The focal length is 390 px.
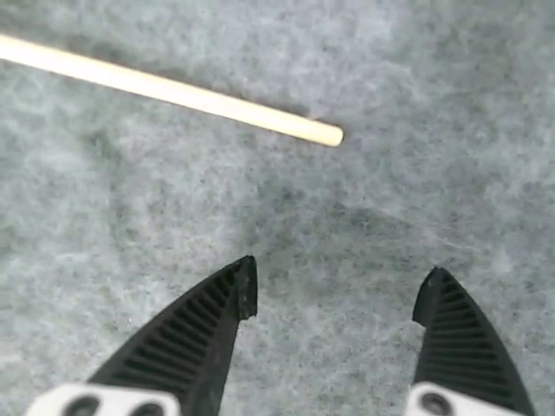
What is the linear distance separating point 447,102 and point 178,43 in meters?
0.081

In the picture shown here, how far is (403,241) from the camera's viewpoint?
0.413ft

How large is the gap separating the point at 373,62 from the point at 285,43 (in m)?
0.026

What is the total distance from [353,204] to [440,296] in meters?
0.037

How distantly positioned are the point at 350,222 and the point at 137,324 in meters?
0.077

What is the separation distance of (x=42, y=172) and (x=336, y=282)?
97 millimetres

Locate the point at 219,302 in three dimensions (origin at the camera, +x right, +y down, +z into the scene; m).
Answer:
(-0.017, 0.025, 0.103)

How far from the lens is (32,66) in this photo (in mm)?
109

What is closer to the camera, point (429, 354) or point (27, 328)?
point (429, 354)

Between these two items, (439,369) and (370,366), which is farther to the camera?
(370,366)

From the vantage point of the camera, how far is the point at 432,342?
0.308ft

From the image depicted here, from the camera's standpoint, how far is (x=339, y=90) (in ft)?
0.383

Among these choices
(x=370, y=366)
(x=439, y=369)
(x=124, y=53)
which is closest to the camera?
(x=439, y=369)

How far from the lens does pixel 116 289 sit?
0.415ft

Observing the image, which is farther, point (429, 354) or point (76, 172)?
point (76, 172)

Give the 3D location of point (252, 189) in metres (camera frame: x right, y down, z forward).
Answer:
(-0.010, -0.006, 0.122)

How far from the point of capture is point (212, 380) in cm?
8.6

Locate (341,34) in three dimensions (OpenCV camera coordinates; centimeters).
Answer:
(1.6, -5.1, 11.4)

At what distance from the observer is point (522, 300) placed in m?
0.131

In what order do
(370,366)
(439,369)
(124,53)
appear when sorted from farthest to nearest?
1. (370,366)
2. (124,53)
3. (439,369)

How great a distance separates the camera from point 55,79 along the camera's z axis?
114 millimetres

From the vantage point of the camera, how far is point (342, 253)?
126 mm
